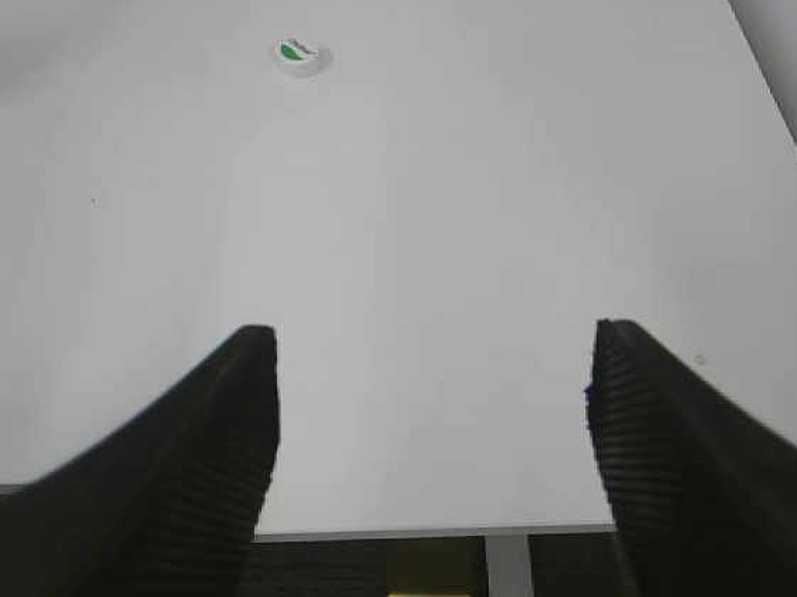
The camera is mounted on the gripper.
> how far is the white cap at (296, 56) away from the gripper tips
The fingertips are 41.5 centimeters from the white cap at (296, 56).
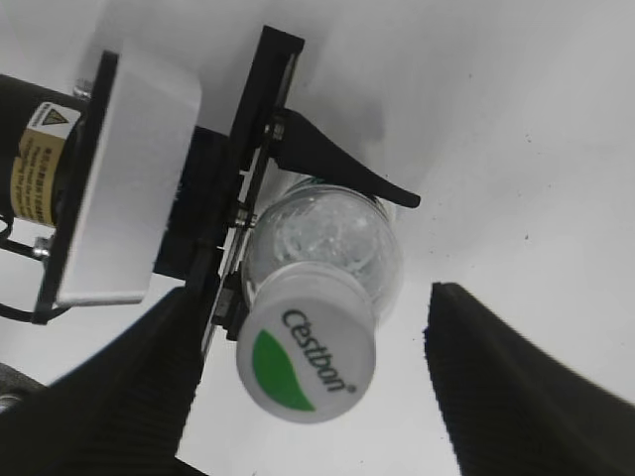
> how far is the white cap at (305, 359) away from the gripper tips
The fingertips are 1.3 centimeters from the white cap at (305, 359).
